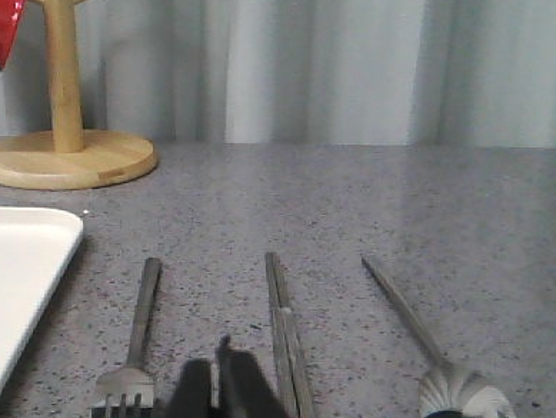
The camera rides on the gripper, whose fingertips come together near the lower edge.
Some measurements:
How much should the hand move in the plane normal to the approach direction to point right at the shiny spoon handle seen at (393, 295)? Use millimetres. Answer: Right: 95 millimetres, down: 101 millimetres
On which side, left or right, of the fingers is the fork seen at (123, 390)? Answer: Left
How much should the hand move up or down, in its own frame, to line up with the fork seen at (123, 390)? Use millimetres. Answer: Down: 92 millimetres
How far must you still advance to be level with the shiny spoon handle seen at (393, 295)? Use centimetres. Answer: 24.0 centimetres
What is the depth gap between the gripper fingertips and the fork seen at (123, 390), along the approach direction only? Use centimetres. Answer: 13.9 centimetres
